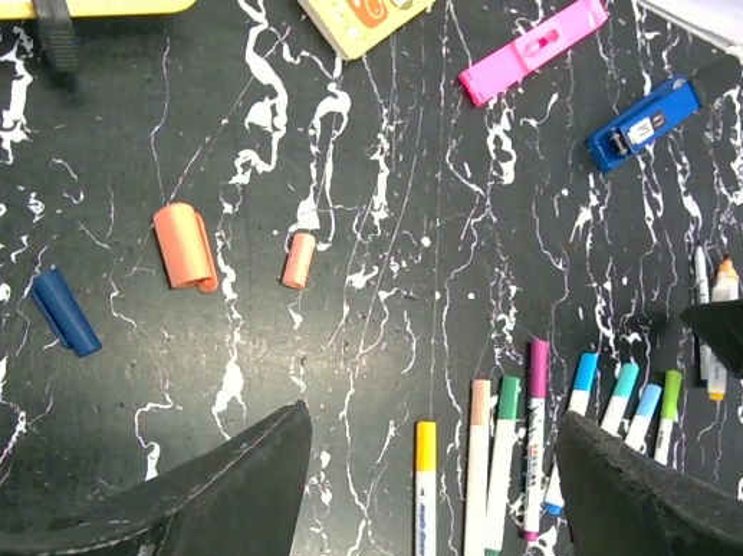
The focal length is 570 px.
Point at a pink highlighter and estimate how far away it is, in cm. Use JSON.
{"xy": [493, 75], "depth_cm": 40.2}
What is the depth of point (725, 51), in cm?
56.5
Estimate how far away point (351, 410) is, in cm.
33.9
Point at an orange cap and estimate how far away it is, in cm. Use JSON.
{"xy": [305, 243], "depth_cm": 32.2}
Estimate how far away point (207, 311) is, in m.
0.301
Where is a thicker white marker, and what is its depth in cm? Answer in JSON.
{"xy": [579, 398], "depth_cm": 42.1}
